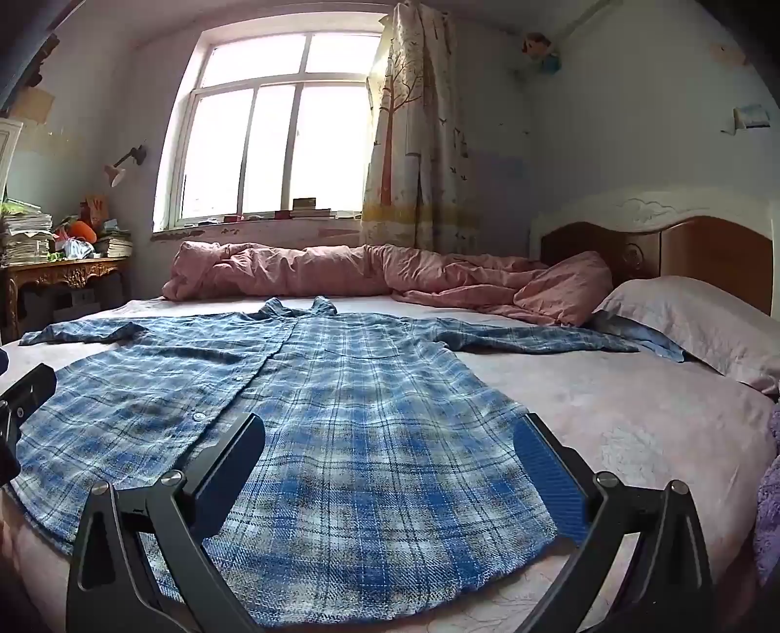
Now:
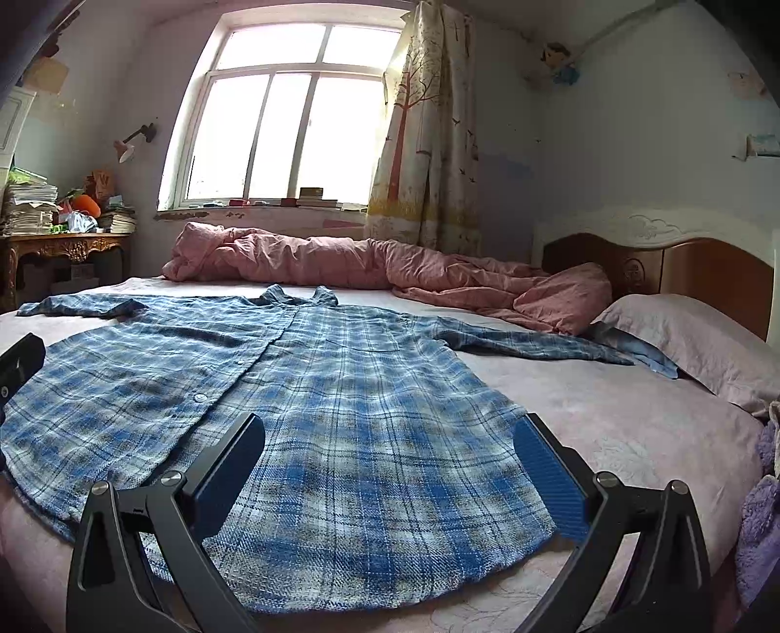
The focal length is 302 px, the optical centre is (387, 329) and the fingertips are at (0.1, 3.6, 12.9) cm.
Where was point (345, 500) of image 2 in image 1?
[341, 512]
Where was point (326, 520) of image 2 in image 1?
[320, 533]
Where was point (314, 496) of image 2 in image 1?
[309, 510]
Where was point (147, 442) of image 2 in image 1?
[148, 463]
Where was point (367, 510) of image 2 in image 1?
[362, 521]
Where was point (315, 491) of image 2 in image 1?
[310, 504]
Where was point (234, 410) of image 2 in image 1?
[232, 427]
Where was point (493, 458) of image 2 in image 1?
[493, 461]
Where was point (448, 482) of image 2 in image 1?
[447, 489]
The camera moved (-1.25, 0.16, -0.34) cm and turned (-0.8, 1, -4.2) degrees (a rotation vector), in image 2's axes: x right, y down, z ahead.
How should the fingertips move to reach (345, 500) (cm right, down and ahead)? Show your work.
Same point in image 1: (341, 512)
Lens distortion: too large to triangulate
Depth by eye ≈ 14.6 cm
Right of the camera ≈ -2.3 cm
Down from the camera ≈ 9.5 cm
From the fingertips = (right, down, depth) - fingertips = (-2.3, 9.5, 14.6) - (0.1, 3.6, 12.9) = (-2.4, 5.9, 1.7) cm
Between the fingers? no
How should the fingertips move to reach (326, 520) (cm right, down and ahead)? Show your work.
Same point in image 1: (320, 533)
Lens distortion: too large to triangulate
Depth by eye ≈ 12.9 cm
Right of the camera ≈ -3.1 cm
Down from the camera ≈ 9.8 cm
From the fingertips = (right, down, depth) - fingertips = (-3.1, 9.8, 12.9) - (0.1, 3.6, 12.9) = (-3.2, 6.2, 0.0) cm
Between the fingers? no
